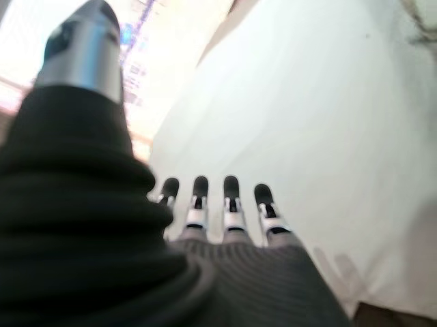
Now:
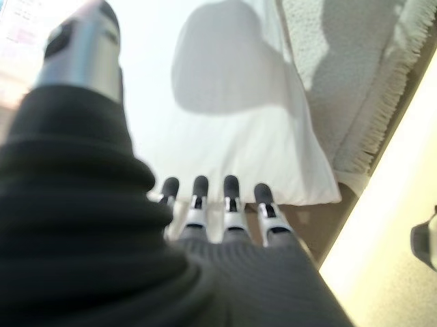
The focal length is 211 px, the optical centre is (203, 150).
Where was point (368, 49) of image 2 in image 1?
out of view
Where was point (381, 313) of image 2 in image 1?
out of view
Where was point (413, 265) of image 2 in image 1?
out of view
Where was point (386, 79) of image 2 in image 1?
out of view
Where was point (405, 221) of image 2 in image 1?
out of view
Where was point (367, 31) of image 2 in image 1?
out of view
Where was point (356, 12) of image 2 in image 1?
out of view
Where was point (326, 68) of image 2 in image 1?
out of view
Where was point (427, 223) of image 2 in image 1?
out of view
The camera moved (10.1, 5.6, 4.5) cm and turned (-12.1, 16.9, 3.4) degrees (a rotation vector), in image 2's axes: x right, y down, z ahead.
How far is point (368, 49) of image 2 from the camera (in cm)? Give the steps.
Match in image 1: out of view, so can't triangulate
Estimated depth ≈ 32.6 cm
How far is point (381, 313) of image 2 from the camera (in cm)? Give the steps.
Match in image 1: out of view, so can't triangulate
Estimated depth ≈ 40.5 cm
